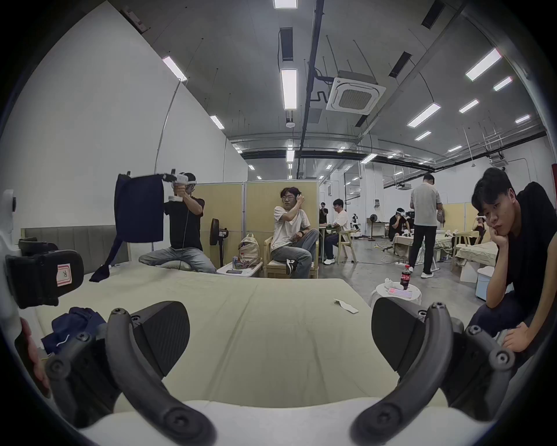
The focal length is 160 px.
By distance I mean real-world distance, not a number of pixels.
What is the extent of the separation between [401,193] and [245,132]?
28.158ft

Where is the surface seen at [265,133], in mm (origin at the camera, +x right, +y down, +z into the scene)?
(-623, -4320, 7223)

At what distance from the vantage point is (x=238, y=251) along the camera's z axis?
7.016ft

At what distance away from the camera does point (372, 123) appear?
467.1 centimetres

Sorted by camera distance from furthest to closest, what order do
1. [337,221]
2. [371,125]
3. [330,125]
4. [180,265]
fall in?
[330,125] > [371,125] > [337,221] > [180,265]

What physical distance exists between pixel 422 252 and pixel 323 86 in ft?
17.103

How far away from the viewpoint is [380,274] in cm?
235.2

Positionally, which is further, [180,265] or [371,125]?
[371,125]

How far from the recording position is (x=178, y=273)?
1.132 m

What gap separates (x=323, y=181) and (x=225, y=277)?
7432 mm

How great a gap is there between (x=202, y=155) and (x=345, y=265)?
3.579 meters

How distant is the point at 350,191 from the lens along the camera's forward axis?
7593 mm

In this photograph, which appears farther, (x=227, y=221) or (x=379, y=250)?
(x=379, y=250)

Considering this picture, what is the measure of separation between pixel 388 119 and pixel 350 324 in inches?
306.91

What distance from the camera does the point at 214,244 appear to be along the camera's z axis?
77.84 inches

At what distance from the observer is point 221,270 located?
1.692 metres

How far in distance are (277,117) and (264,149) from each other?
1.597 m

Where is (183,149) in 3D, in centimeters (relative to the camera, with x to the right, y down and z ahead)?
(-152.1, -118.1, 219.5)

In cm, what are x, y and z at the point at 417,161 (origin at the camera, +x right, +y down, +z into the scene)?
(780.2, -345.2, 671.5)

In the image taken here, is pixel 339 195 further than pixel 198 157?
Yes

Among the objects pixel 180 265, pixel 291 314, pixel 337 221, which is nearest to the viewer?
pixel 291 314

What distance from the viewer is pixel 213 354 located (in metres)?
0.382

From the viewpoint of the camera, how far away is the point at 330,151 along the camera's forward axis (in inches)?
260.43
